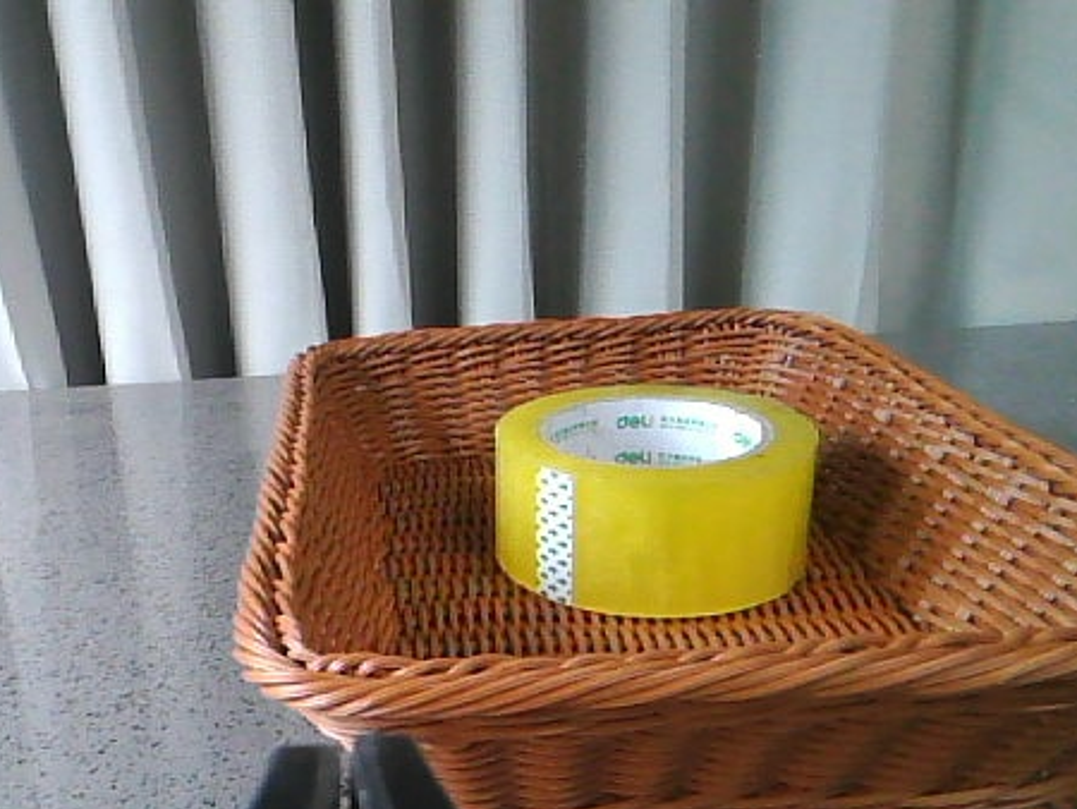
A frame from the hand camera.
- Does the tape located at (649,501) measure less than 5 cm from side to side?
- No
